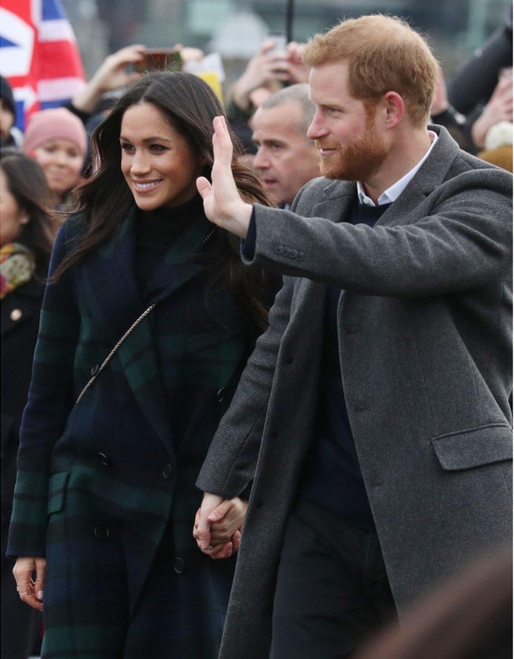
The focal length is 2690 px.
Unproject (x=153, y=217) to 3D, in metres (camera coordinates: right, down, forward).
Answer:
(-0.31, -0.34, 8.17)

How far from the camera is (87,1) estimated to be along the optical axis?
70.6 m

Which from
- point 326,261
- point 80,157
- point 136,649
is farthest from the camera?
point 80,157

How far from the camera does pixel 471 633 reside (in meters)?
2.18

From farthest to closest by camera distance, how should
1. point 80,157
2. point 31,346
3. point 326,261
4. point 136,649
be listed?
1. point 80,157
2. point 31,346
3. point 136,649
4. point 326,261

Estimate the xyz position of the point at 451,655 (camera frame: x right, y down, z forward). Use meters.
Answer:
(0.16, 0.26, 2.18)

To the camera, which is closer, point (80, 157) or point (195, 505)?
point (195, 505)

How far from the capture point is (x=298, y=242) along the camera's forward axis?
222 inches

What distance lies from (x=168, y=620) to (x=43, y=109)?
1142cm

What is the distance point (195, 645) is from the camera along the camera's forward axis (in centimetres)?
783

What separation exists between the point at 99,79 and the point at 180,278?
846 cm

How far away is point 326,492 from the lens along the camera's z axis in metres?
6.65

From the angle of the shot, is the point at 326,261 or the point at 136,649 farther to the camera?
the point at 136,649

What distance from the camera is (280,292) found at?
7363mm

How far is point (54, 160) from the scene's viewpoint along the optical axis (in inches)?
622

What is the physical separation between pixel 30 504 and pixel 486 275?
8.23ft

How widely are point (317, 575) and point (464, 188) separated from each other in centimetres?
103

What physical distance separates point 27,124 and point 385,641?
1550cm

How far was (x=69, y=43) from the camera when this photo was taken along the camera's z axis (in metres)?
18.3

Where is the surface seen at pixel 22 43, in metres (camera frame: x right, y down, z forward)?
(-1.53, -1.87, 17.62)

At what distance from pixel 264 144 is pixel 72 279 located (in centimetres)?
356

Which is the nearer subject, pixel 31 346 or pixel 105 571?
pixel 105 571

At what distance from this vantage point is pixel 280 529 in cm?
681
